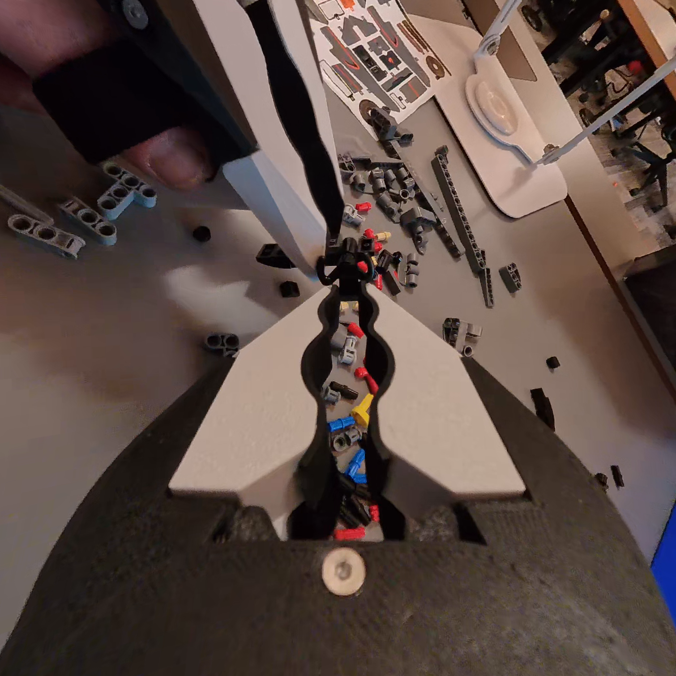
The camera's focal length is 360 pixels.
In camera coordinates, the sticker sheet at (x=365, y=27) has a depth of 12 inches.
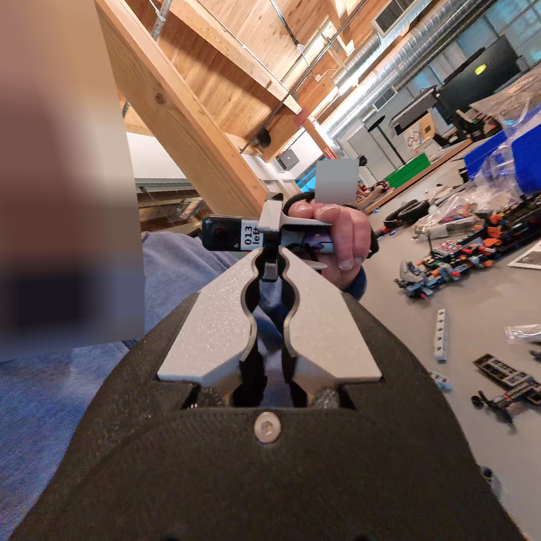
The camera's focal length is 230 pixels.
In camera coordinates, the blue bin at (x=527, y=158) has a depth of 15 inches.
